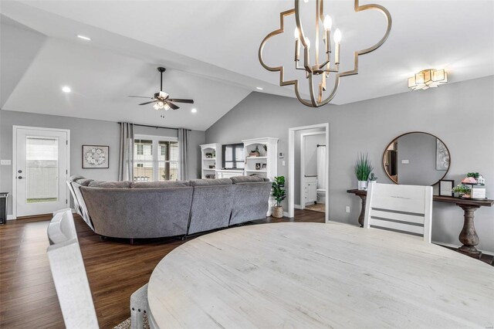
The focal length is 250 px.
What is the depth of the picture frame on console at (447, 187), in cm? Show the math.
Edges: (446, 179), (446, 196)
Actual span ≈ 23.4 cm
Apparent span = 196 − 179 = 17 px
Distance from the camera = focal length × actual span / apparent span = 250 × 23.4 / 17 = 344.1 cm
